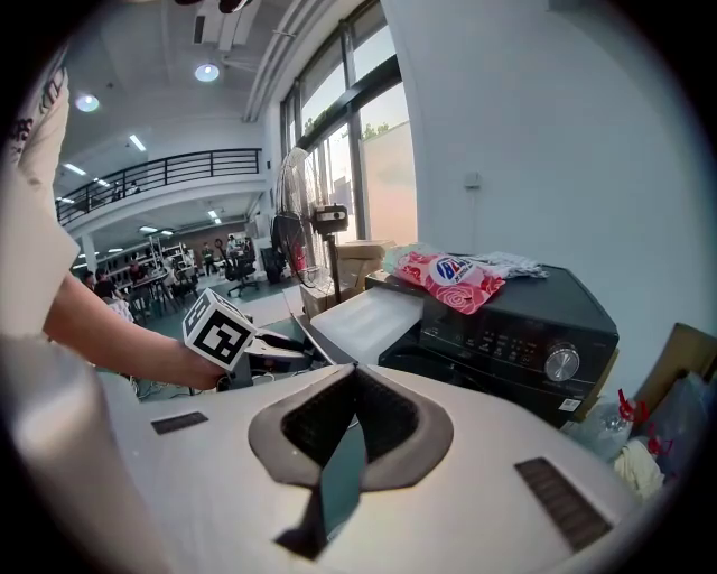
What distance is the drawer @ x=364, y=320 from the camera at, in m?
0.362 m
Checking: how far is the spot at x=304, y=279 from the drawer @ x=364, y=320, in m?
1.485 m
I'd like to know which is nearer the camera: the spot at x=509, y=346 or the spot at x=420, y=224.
The spot at x=509, y=346
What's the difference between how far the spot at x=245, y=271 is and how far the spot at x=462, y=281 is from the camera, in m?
2.651 m
